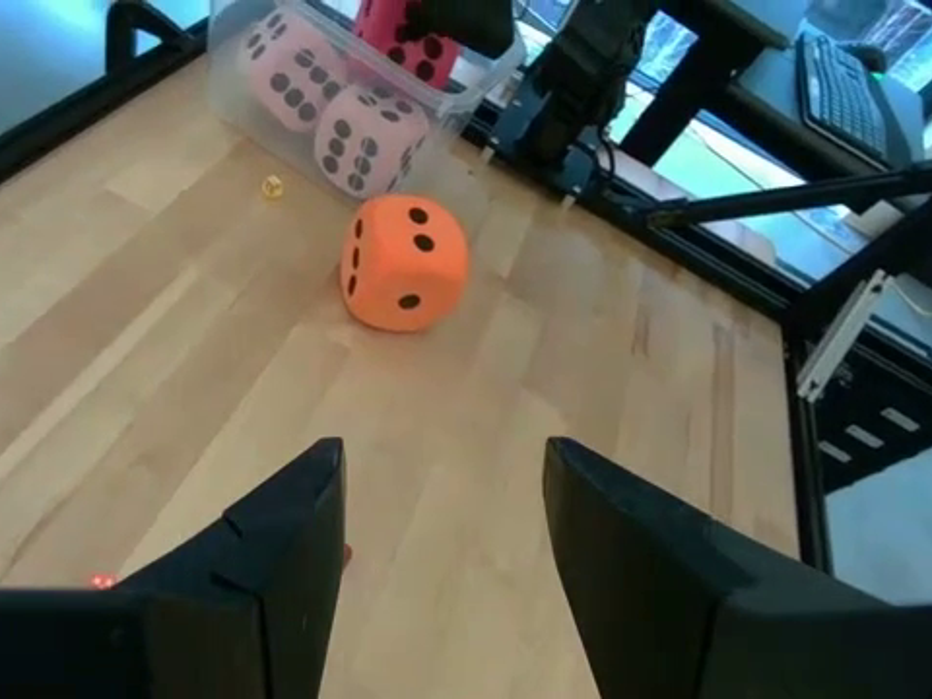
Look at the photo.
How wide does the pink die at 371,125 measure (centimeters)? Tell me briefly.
About 8.7 cm, judging by the image.
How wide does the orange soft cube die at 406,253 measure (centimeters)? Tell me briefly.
About 9.7 cm, judging by the image.
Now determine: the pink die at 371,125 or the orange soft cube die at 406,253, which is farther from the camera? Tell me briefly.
That's the pink die.
